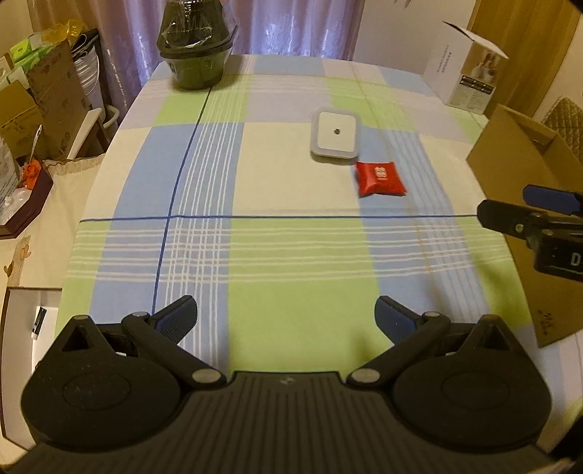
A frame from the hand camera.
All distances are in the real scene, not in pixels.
Query: Point <416, 359> to point <184, 160>, how far?
Result: Point <416, 359> and point <184, 160> sit about 33.9 cm from each other.
Query: Could you estimate how far point <429, 184> is from the camera?
Result: The distance from the camera to point <429, 184> is 34.6 cm.
Query: Find the distance between point <184, 160> and the camera.
Result: Point <184, 160> lies at roughly 32.9 cm from the camera.
Query: Estimate the camera's range to point <261, 62>.
Result: From the viewpoint of this photo, point <261, 62> is 50.3 cm away.
